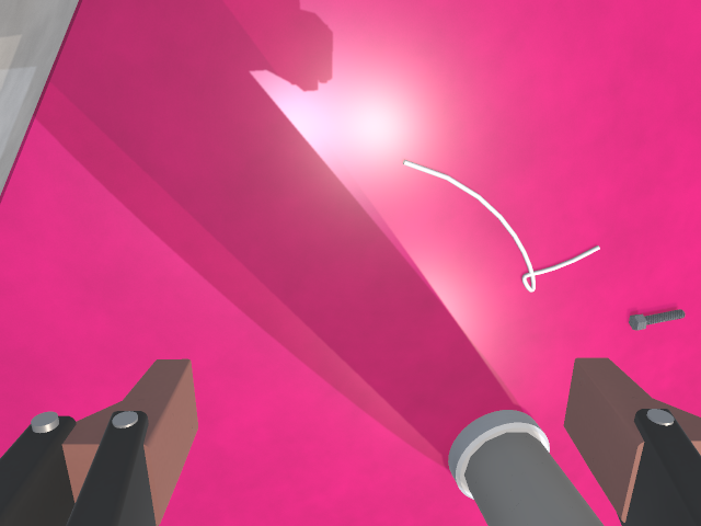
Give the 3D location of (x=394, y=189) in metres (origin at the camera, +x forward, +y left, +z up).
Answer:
(0.379, -0.030, 0.051)

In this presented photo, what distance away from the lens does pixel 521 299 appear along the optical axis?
1.448 feet

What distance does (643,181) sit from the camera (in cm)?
42.1

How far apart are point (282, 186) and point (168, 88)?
9.0 cm

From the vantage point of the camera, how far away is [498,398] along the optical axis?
479mm

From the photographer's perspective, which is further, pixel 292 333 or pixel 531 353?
pixel 531 353

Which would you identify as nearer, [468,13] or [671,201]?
[468,13]

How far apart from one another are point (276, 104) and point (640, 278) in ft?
1.083

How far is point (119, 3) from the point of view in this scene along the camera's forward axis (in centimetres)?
30.0

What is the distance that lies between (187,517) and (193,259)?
0.233 m

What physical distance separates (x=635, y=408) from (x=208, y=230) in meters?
0.296

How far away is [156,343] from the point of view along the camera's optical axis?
0.386 m

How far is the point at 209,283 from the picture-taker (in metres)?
0.377

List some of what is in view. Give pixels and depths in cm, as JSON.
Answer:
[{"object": "bolt", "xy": [653, 319], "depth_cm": 46.9}]

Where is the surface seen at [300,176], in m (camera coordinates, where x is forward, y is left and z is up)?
(0.361, 0.033, 0.056)

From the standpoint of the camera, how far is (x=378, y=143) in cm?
36.3

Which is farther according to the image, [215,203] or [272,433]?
[272,433]

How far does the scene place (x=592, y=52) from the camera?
0.370m
